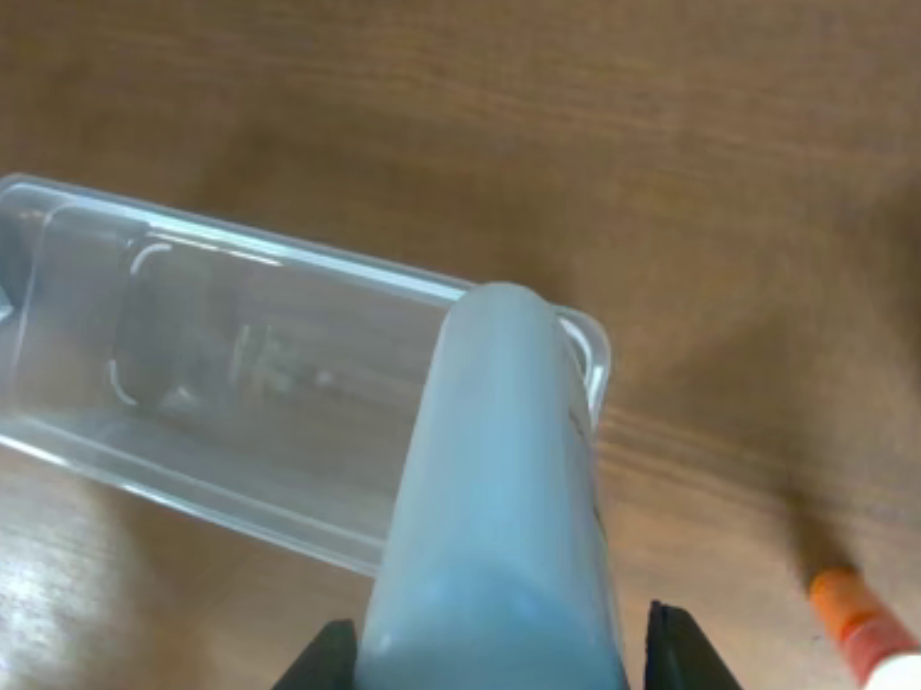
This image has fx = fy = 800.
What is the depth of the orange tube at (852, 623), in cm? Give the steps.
Real size ≈ 2.6 cm
Endpoints: (830, 637), (882, 604)
Apparent size = √((882 - 830)² + (637 - 604)²) = 62 px
Distance = focal length × real size / apparent size = 800 × 2.6 / 62 = 33.5 cm
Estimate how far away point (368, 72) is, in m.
0.457
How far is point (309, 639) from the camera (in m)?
0.468
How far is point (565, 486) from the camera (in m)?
0.111
